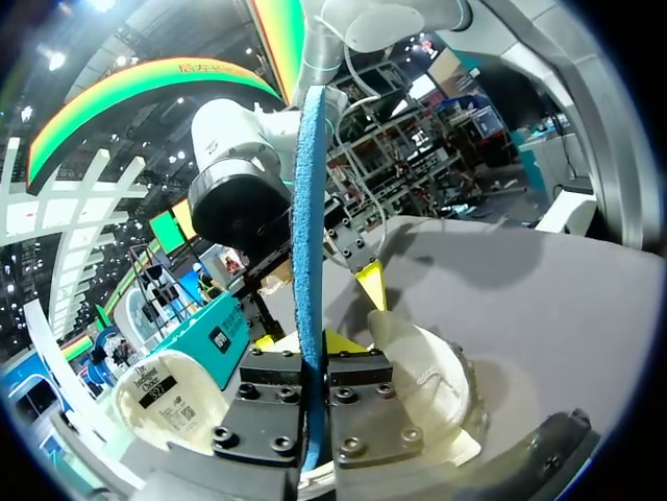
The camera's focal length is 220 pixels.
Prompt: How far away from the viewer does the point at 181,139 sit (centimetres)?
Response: Somewhere near 437.2 centimetres.

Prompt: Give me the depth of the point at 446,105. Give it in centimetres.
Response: I'd say 335.5 centimetres.

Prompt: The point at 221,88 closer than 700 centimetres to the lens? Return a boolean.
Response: true

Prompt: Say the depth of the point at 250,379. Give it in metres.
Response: About 0.071 metres.

